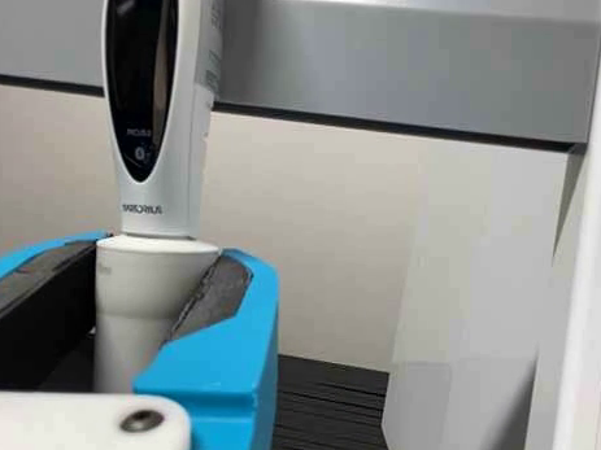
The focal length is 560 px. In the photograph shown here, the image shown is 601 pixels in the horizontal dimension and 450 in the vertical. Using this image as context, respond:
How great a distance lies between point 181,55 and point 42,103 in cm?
77.9

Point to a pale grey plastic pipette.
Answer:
(155, 97)

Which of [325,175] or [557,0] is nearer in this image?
[557,0]

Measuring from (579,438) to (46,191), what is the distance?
858 mm

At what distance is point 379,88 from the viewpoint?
18.5 cm

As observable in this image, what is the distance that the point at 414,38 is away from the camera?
7.22 inches

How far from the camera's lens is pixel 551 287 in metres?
0.18

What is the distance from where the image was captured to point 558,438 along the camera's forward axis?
6.43 inches

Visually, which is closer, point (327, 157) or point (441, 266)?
point (441, 266)

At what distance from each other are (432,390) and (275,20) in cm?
29.3

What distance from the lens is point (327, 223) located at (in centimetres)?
82.2

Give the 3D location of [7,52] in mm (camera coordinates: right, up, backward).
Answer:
(-107, 64, -214)

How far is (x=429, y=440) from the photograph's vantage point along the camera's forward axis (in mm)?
388

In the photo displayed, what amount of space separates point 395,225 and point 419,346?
0.38 m

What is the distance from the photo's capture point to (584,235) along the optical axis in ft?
0.55

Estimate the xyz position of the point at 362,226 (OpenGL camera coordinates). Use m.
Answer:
(0.090, -0.002, -0.811)

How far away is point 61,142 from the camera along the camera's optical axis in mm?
856

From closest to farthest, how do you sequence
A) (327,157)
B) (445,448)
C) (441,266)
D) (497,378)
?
(497,378) < (445,448) < (441,266) < (327,157)
